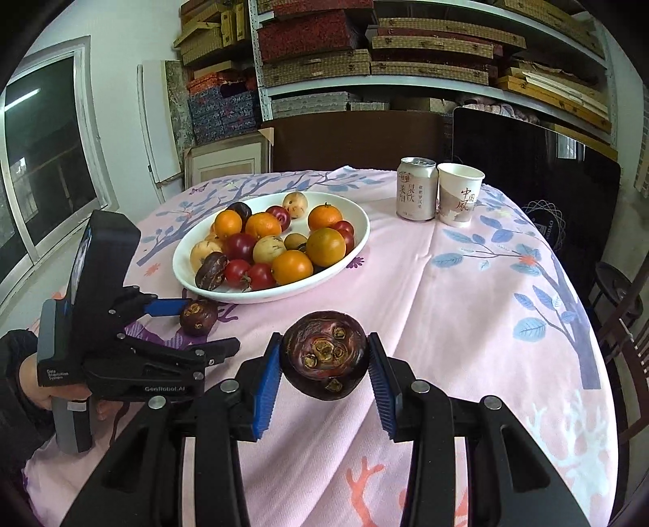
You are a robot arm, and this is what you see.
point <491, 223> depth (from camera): 31.6 centimeters
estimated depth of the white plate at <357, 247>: 24.8 centimeters
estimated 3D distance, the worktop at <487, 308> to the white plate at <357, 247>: 14.2 centimeters
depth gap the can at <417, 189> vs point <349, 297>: 8.0 centimeters
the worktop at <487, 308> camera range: 19.7 centimeters
